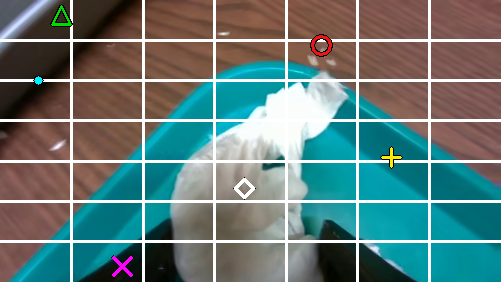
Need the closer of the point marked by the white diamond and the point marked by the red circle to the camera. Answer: the point marked by the white diamond
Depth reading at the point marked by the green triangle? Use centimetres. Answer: 12.1cm
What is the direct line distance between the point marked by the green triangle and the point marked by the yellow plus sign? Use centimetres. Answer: 16.9cm
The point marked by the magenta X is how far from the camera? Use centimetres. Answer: 6.1cm
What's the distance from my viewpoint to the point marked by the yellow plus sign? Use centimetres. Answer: 11.5cm
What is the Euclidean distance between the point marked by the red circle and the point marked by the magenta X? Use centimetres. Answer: 14.0cm
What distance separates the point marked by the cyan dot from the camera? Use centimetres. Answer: 13.8cm
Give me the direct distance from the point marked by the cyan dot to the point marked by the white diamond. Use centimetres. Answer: 13.3cm
